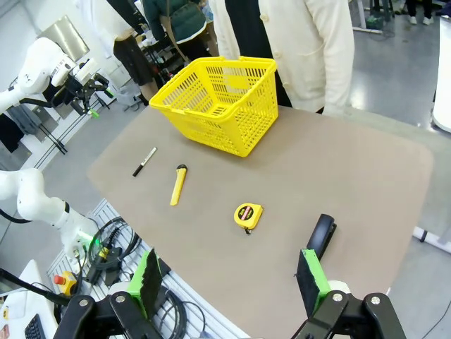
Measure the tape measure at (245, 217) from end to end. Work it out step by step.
True size ~ 6.1 cm
Edge pixels: (242, 227), (252, 203)
Size in pixels = sqrt((252 - 242)**2 + (227 - 203)**2) = 26 px
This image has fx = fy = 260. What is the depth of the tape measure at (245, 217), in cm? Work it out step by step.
Distance = focal length * true size / size in pixels = 260 * 6.1 / 26 = 61.0 cm
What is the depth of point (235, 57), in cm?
78.7
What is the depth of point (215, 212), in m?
0.699
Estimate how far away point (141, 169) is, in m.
1.003
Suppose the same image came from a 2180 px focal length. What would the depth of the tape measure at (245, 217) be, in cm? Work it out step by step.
Distance = focal length * true size / size in pixels = 2180 * 6.1 / 26 = 511.5 cm
